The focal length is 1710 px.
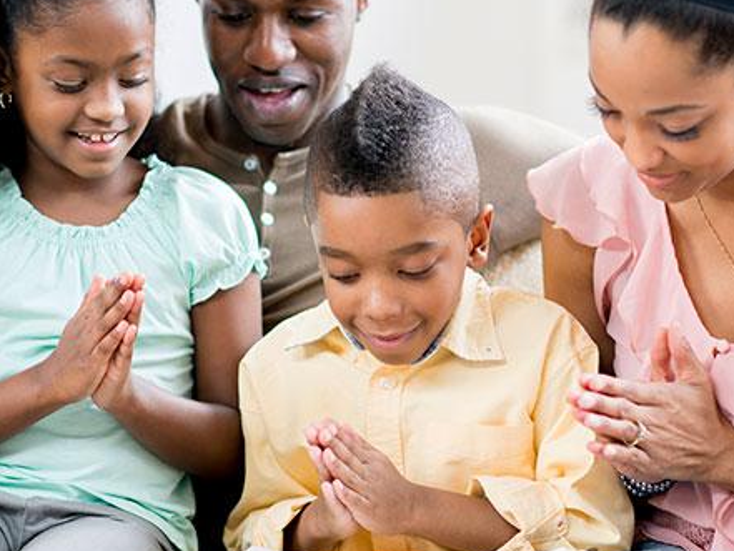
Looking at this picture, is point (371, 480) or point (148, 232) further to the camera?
point (148, 232)

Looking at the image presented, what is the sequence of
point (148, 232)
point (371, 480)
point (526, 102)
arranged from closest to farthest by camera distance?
point (371, 480) < point (148, 232) < point (526, 102)

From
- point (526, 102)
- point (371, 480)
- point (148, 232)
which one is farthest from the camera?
point (526, 102)

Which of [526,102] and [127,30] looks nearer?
[127,30]

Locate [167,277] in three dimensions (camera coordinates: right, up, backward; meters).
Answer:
(-0.26, 0.00, -2.25)

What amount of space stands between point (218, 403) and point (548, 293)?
0.45m

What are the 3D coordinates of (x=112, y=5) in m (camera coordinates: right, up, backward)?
(-0.32, 0.34, -2.18)

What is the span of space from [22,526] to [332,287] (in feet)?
1.67

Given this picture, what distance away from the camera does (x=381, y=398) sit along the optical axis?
2084 millimetres

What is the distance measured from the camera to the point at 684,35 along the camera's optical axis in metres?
1.76

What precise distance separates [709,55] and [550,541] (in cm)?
59

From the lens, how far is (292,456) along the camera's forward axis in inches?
84.0

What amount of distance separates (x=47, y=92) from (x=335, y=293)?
48cm

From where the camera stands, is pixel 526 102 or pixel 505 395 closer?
pixel 505 395

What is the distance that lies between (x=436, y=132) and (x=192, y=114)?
26.6 inches

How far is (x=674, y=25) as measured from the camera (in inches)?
69.4

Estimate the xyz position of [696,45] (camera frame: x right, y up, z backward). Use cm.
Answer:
(34, 24, -177)

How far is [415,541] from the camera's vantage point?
2.02 m

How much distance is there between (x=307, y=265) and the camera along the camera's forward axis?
246cm

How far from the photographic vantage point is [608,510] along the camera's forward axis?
1.99m

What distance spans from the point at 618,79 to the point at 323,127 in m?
0.43

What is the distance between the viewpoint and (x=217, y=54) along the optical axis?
98.9 inches

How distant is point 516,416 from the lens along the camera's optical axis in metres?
2.05
